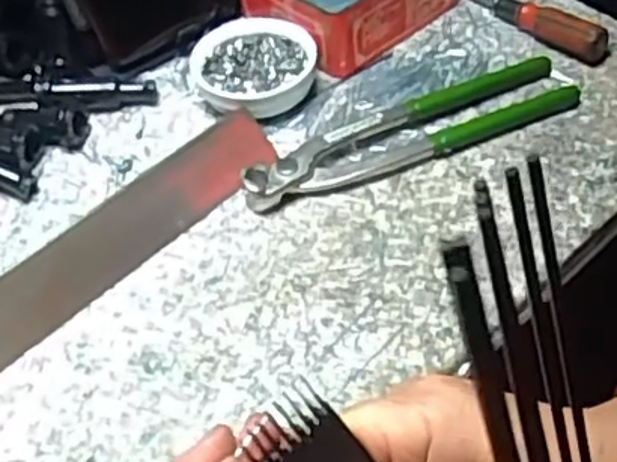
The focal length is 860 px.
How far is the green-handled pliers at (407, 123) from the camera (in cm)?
47.8
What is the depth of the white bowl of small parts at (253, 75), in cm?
51.1
